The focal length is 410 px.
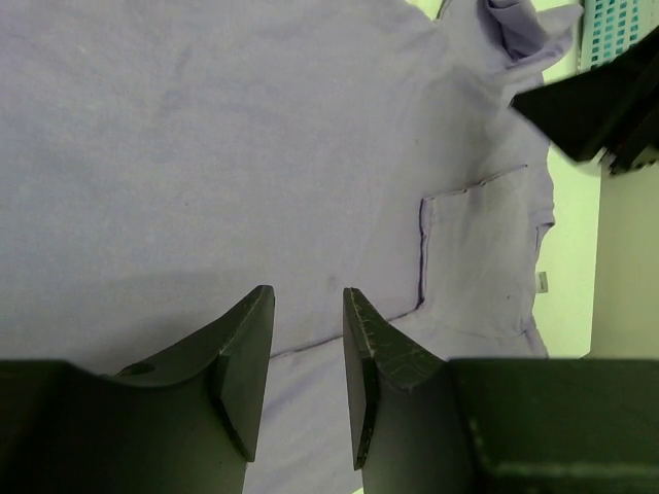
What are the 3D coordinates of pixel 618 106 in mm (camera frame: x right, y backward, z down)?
(194, -261, -94)

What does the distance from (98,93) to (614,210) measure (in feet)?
2.461

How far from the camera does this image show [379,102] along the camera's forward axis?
10.81 inches

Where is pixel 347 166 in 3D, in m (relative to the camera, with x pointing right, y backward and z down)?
(0.016, -0.259, -0.054)

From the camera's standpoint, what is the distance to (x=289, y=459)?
0.794 feet

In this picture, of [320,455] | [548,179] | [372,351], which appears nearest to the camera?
[372,351]

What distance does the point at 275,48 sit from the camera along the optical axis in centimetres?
21.6

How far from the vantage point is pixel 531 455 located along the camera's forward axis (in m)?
0.034

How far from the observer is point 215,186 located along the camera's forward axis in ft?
0.652

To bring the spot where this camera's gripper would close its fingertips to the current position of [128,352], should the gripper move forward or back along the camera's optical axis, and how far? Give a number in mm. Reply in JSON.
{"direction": "forward", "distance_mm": 27}

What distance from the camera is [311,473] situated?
255mm

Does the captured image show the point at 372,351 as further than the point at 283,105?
No

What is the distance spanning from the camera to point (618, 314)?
2.219ft

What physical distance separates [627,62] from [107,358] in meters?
0.343

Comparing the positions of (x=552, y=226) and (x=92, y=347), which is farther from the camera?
(x=552, y=226)

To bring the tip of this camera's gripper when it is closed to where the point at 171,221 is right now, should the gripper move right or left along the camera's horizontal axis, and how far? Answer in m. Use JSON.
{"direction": "left", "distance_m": 0.064}

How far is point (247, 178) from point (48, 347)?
11.5 centimetres

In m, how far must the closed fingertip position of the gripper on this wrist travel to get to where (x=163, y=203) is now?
0.083

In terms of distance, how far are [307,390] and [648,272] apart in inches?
26.05

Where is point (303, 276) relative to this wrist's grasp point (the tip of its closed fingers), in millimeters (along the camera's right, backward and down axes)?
(-6, -90, -2)

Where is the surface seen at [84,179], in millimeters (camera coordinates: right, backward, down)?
(-95, -161, -29)

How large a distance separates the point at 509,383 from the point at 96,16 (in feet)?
0.635

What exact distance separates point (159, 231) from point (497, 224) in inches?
12.97

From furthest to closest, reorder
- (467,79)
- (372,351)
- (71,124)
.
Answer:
(467,79)
(71,124)
(372,351)

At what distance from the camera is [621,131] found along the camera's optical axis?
0.270m

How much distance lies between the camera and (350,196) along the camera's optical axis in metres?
0.262

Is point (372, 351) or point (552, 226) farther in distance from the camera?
point (552, 226)
